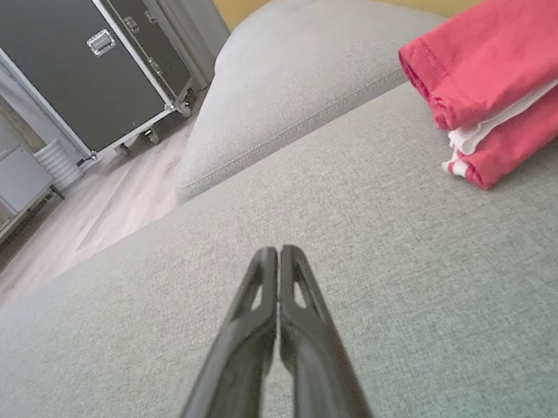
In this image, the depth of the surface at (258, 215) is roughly 0.32 m.
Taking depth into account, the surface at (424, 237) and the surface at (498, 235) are 0.04 m apart.
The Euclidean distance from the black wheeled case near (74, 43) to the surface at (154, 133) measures 0.69 m.
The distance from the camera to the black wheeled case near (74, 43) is 2.37 m.
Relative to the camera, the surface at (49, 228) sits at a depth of 2.44 m.
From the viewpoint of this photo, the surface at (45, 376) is 0.30 m away.
